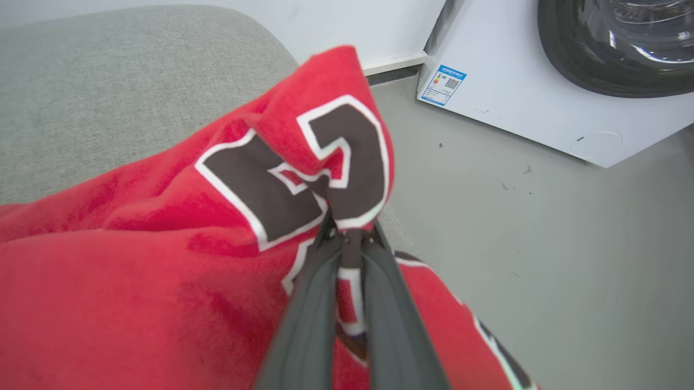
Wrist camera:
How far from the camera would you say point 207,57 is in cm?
20.5 cm
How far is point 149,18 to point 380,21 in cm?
51.9 cm
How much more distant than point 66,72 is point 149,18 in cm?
5.4 cm
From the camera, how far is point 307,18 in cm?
50.6 cm
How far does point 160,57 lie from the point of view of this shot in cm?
19.1 cm
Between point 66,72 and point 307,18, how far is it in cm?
44.4 cm
